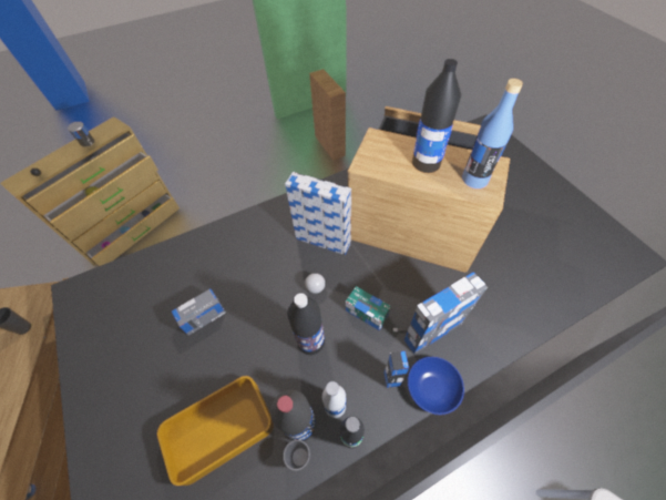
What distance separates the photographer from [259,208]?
57.39 inches

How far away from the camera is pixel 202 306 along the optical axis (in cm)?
114.2

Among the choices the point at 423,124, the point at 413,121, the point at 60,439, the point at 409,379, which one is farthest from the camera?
the point at 60,439

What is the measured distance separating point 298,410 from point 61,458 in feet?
3.753

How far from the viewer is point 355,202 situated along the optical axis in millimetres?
1175

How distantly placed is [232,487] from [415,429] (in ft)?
3.378

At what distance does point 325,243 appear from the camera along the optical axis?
1.312m

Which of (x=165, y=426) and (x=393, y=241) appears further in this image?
(x=393, y=241)

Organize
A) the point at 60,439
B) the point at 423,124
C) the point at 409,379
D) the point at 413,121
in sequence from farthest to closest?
the point at 60,439
the point at 413,121
the point at 409,379
the point at 423,124

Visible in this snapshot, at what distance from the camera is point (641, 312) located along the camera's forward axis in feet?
6.497

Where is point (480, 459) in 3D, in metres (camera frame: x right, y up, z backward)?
(0.674, -0.956, -1.622)

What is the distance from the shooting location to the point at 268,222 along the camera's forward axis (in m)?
1.419

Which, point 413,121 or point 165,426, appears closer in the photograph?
point 165,426

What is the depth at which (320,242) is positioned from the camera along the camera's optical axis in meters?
1.318

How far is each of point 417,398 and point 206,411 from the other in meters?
0.606

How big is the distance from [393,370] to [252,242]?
0.737 m

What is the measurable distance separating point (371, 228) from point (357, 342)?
0.391 m

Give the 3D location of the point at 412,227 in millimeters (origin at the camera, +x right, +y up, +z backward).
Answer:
(263, 74, -1173)

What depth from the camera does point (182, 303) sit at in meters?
1.237

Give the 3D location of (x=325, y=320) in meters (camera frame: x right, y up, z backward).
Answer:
(-0.025, -0.234, -1.184)

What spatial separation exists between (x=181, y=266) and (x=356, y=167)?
0.735m

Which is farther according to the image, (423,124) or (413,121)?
(413,121)

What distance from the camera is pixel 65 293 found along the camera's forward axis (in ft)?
4.179
